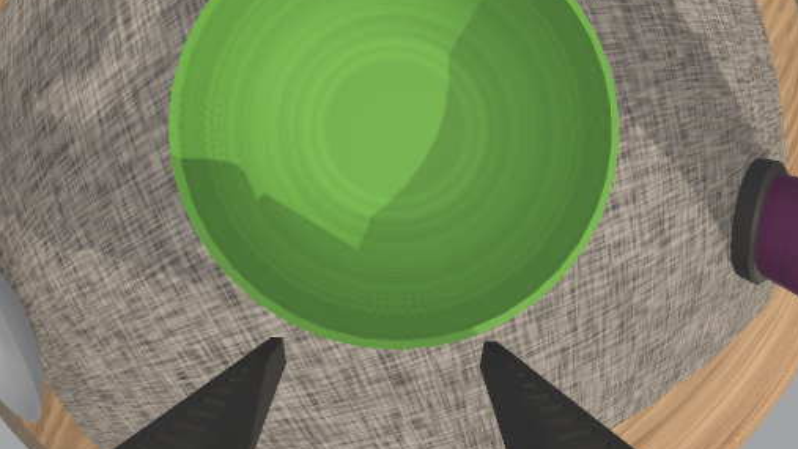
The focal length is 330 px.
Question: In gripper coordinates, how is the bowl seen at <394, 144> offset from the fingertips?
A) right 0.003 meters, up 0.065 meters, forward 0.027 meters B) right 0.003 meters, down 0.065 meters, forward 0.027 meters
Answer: A) right 0.003 meters, up 0.065 meters, forward 0.027 meters

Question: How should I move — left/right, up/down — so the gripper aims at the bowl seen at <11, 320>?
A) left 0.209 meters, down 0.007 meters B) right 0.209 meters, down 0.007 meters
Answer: A) left 0.209 meters, down 0.007 meters

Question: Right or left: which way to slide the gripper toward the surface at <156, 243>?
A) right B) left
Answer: B) left

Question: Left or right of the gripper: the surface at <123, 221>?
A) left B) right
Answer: A) left

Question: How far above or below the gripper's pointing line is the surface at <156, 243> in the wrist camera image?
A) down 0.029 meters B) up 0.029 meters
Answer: B) up 0.029 meters

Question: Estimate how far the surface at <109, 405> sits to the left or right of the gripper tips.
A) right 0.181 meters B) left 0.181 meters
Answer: B) left 0.181 meters

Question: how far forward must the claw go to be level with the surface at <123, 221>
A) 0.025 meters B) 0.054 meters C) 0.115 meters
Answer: A) 0.025 meters

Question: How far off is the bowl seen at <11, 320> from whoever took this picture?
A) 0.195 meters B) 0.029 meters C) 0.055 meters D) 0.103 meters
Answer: D) 0.103 meters

